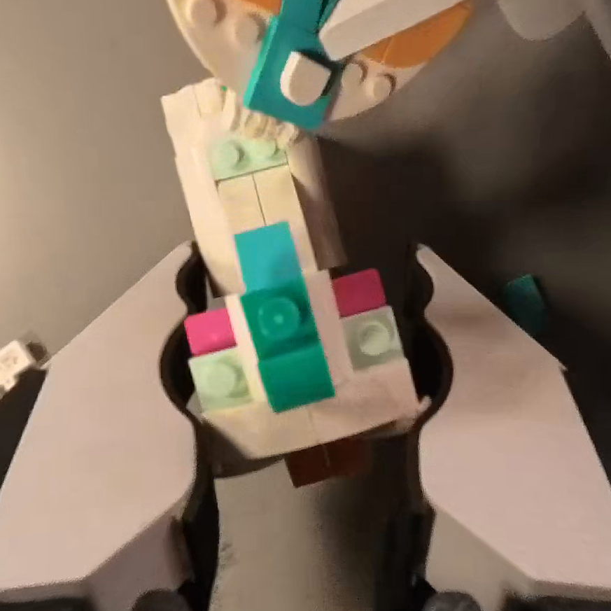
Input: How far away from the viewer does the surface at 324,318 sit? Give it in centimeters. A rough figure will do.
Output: 9 centimeters
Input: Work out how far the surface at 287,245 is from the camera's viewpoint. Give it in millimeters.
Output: 93 millimeters
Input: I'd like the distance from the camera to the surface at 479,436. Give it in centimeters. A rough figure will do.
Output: 8 centimeters
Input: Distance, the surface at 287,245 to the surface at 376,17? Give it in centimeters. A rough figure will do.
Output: 4 centimeters
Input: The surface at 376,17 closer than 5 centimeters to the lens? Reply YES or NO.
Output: NO
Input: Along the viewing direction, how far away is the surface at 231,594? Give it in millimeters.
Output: 160 millimeters
